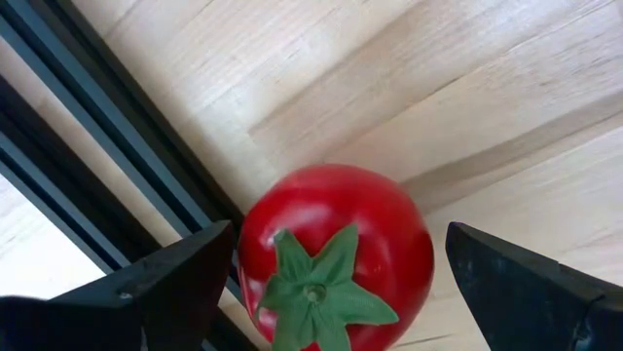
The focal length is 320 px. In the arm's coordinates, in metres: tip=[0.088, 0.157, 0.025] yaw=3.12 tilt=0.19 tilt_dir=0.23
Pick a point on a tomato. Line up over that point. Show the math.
Tomato: pixel (335, 255)
Going straight down, the gripper lands at: (343, 234)
Gap right in the image ~ 0.000 m
Gap up in the image ~ 0.006 m, ignoring height (the point only appears below the landing spot because of the viewpoint)
Image right, in the arm's axes = (cos(yaw), sin(yaw)) = (cos(3.12), sin(3.12)) = (-1.000, 0.022)
Image up, in the arm's axes = (-sin(yaw), cos(yaw)) = (-0.022, -1.000)
Move = gap right * image right + gap up * image up = 0.000 * (-1.000, 0.022) + 0.006 * (-0.022, -1.000) = (0.000, -0.006) m
Goal = tip + move = (0.088, 0.157) + (0.000, -0.006) = (0.088, 0.151) m
Distance to move = sqrt(0.000**2 + (-0.006)**2) = 0.006 m
Lined up before the move (within 0.02 m)? 0.006 < 0.02, so yes
